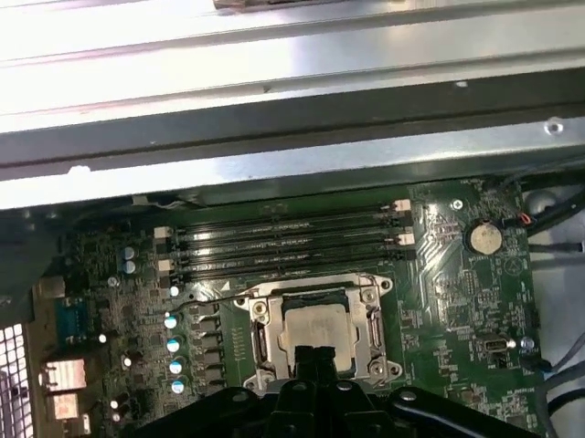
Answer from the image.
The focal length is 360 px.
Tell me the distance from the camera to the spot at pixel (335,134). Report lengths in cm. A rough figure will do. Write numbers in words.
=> Nine centimetres.
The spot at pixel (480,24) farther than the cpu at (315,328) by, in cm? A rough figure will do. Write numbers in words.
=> Three centimetres.
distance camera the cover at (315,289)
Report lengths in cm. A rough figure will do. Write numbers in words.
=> Twenty-three centimetres.
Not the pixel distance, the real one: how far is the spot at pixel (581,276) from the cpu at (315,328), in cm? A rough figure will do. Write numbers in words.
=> Nineteen centimetres.
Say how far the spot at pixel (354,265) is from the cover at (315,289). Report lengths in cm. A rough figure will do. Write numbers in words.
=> Three centimetres.
